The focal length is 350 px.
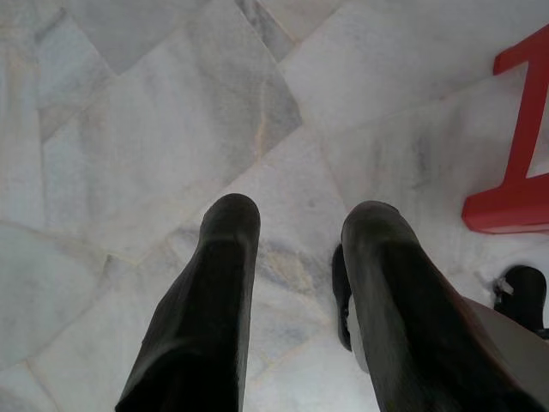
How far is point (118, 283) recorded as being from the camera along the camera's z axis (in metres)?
0.72

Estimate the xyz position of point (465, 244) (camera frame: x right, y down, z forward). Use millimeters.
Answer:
(347, 68, 642)

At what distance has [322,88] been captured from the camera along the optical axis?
68.6 centimetres

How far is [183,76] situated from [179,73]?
0.01 meters

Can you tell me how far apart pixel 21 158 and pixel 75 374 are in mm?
482

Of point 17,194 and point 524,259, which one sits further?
point 17,194

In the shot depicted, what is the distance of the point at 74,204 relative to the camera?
0.74 meters

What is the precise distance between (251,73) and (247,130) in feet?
0.39

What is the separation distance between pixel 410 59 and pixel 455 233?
0.35 meters

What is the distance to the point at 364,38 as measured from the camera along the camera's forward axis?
26.91 inches

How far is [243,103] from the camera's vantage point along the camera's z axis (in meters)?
0.70

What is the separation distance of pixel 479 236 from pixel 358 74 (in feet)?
1.25

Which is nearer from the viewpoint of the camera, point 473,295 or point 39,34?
point 473,295

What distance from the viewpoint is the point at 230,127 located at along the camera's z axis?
703mm

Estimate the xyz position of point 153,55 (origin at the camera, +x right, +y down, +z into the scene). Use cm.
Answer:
(-26.5, -32.3, 73.3)

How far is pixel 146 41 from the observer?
2.418ft

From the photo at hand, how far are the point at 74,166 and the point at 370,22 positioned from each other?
2.244 feet

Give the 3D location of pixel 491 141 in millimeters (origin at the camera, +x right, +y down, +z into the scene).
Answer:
(399, -124, 647)

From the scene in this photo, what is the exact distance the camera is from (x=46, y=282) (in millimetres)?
740

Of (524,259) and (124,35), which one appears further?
(124,35)

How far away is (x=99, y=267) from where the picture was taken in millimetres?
727
